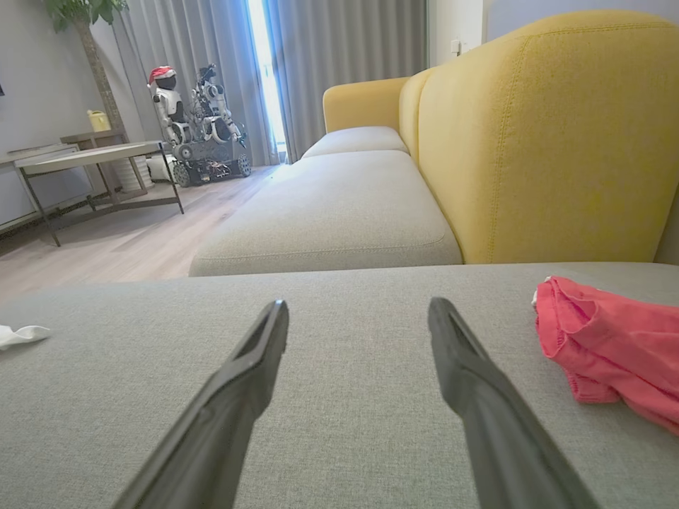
is the surface at (612, 475) behind the surface at (115, 66) depth-wise no
Camera-wise, the surface at (283, 255) or the surface at (605, 213), which is closer? surface at (605, 213)
depth from camera for the surface at (148, 194)
Use inches. 125.8
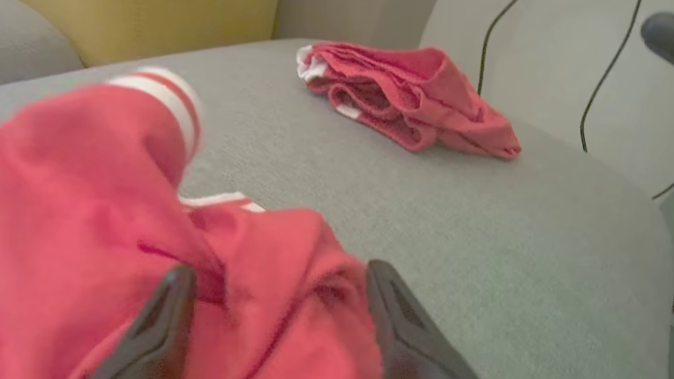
is the surface at (138, 115) behind the surface at (69, 12) depth-wise no
Camera-wise, the surface at (95, 45) or the surface at (425, 127), which is closer? surface at (425, 127)
depth from camera for the surface at (169, 128)
Use inches. 4.3
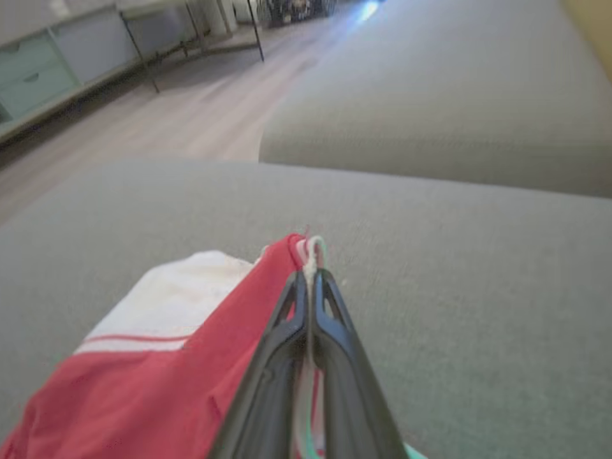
is the surface at (84, 438) behind the surface at (370, 38) depth-wise no
Camera-wise, the surface at (225, 220) or the surface at (479, 305), which is closer? surface at (479, 305)
depth from camera for the surface at (131, 215)
Use inches. 14.0
